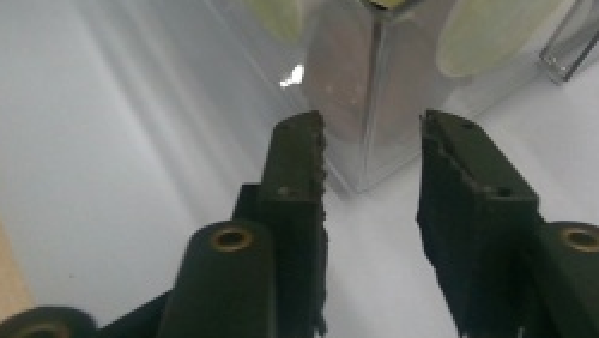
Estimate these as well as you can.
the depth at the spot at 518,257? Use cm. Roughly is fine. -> approximately 7 cm
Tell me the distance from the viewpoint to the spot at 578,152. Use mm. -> approximately 182 mm
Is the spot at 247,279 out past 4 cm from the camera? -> yes
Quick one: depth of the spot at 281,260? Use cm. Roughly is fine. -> approximately 8 cm
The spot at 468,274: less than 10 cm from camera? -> yes
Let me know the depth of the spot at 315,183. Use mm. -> approximately 80 mm
